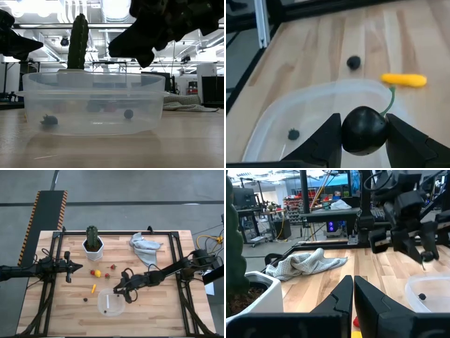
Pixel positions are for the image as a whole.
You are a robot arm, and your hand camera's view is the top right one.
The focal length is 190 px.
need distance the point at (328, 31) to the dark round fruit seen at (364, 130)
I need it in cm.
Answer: 37.3
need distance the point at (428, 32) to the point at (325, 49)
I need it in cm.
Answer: 19.9
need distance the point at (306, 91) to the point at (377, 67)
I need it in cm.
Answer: 12.2
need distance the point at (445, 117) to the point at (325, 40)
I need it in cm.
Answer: 28.3
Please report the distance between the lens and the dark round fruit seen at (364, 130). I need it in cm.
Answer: 9.1
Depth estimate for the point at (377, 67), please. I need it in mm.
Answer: 309
